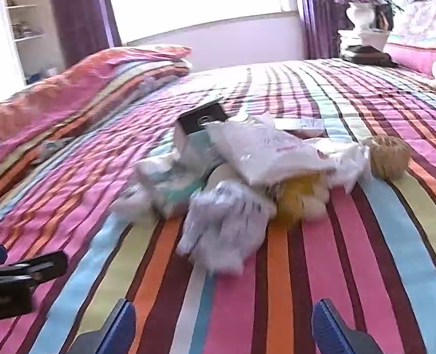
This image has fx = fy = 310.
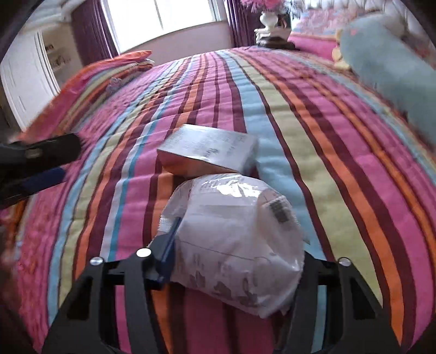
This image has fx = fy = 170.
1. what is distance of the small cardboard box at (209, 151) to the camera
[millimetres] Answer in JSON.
{"estimate_mm": 131}
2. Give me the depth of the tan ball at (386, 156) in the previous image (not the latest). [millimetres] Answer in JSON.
{"estimate_mm": 273}
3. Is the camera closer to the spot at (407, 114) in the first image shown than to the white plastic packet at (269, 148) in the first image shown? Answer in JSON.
{"estimate": false}
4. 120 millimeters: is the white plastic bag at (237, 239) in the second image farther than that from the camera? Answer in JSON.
{"estimate": false}
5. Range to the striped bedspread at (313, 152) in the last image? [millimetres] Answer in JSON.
{"estimate_mm": 149}
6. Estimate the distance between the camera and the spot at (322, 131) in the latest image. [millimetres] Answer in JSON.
{"estimate_mm": 167}
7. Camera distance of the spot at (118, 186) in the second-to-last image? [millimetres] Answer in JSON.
{"estimate_mm": 395}
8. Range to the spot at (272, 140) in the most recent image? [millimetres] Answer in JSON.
{"estimate_mm": 168}
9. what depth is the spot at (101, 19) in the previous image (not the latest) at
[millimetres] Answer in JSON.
{"estimate_mm": 2598}
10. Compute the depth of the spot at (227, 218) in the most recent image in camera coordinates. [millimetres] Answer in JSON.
{"estimate_mm": 81}
